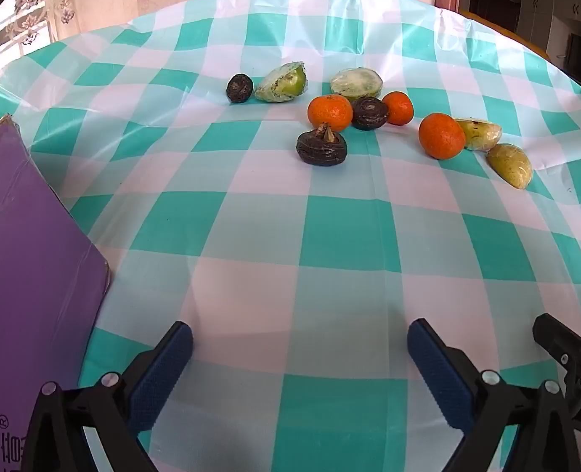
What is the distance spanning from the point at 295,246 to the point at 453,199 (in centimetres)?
12.9

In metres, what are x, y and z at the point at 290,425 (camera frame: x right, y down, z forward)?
(-0.001, 0.077, 0.086)

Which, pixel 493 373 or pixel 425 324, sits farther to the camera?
pixel 425 324

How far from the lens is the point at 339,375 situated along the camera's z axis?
100 millimetres

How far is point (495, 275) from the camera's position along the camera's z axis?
0.126 m

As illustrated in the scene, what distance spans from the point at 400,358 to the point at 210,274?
0.106 m

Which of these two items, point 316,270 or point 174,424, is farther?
point 316,270

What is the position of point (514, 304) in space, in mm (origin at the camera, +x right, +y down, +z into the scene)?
(138, 40, 111)

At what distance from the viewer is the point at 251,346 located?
0.110 m

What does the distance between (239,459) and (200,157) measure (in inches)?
8.69

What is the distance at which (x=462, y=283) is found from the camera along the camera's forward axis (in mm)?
124

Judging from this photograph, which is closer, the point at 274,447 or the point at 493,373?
the point at 493,373

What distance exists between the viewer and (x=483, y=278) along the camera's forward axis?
12.5 centimetres

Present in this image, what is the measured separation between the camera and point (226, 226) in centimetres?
15.8

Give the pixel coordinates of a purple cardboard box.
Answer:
[19, 277]

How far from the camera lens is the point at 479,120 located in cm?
19.3

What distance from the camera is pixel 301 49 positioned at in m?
0.294

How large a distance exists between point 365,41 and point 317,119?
19.8 centimetres

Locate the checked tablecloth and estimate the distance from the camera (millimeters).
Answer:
(301, 248), 145 millimeters
